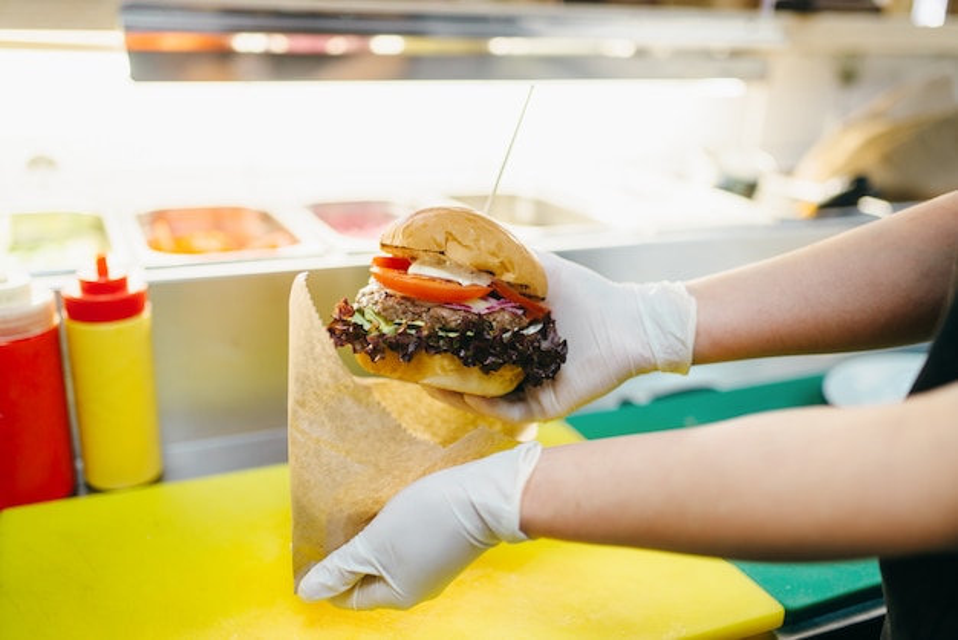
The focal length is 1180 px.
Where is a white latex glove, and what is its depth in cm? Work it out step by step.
Pixel: (599, 342)
Edges: (461, 406), (687, 293)
Size in pixels = √((687 - 461)² + (406 - 293)²) = 253 px
Real size ≈ 18.1 cm
Distance = focal length × real size / size in pixels = 1180 × 18.1 / 253 = 84.4 cm
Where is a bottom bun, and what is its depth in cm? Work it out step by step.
Pixel: (446, 374)
Edges: (357, 360), (518, 383)
Size in pixels = √((518 - 357)² + (383 - 360)²) = 163 px
Real size ≈ 10.9 cm
Distance = focal length × real size / size in pixels = 1180 × 10.9 / 163 = 78.9 cm
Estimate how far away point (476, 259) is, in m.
0.789
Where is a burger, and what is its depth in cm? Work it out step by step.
Pixel: (452, 308)
Edges: (338, 302), (565, 342)
Size in pixels = √((565 - 338)² + (342 - 302)²) = 230 px
Real size ≈ 15.5 cm
Distance = focal length × real size / size in pixels = 1180 × 15.5 / 230 = 79.5 cm
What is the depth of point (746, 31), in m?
1.019
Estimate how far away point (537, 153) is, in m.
1.310
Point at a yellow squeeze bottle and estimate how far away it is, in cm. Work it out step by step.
Pixel: (112, 378)
Edges: (100, 256), (124, 486)
Size in pixels = √((124 - 100)² + (486 - 256)²) = 231 px
Real size ≈ 16.5 cm
Distance = focal length × real size / size in pixels = 1180 × 16.5 / 231 = 84.3 cm
